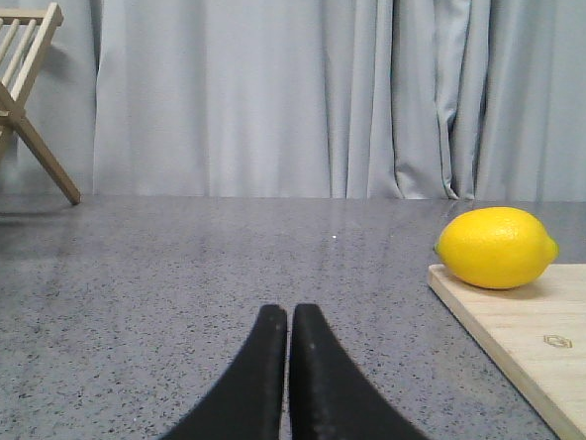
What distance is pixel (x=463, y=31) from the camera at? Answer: Around 70.8 cm.
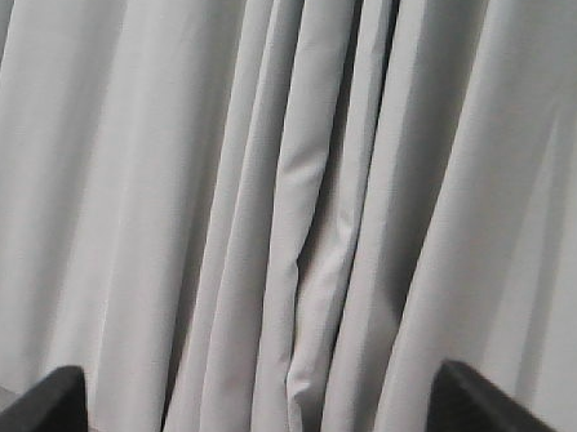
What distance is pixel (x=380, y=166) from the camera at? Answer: Around 58.4 cm.
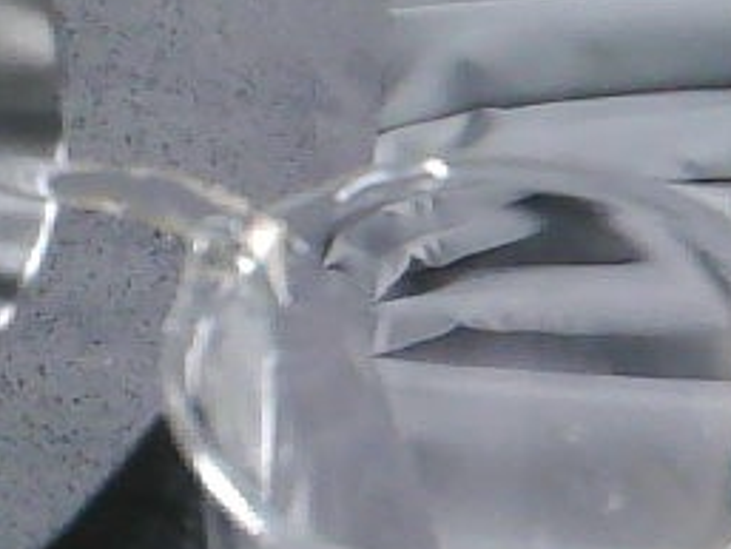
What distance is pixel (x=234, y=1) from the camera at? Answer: Around 52.5 cm.
